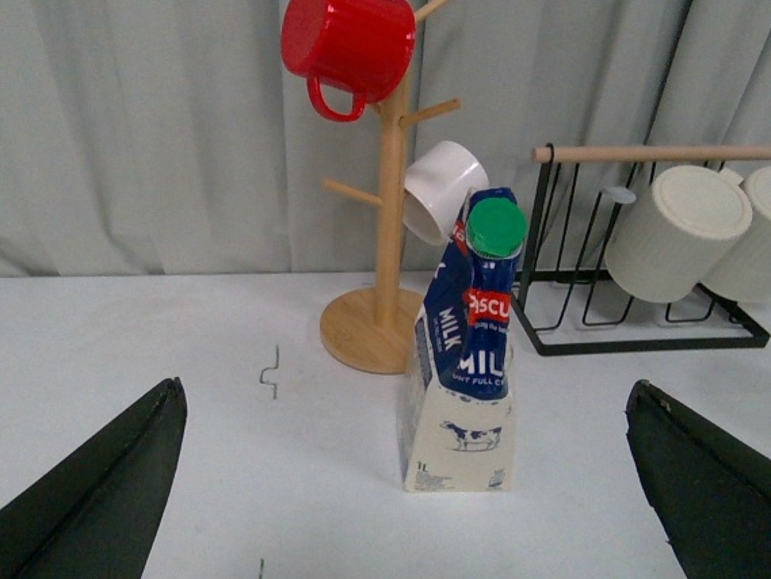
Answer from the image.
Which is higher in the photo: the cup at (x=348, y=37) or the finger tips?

the cup at (x=348, y=37)

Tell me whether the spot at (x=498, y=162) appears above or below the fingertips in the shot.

above

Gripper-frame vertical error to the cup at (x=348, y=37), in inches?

up 1.1

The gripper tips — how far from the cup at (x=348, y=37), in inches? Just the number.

11.4

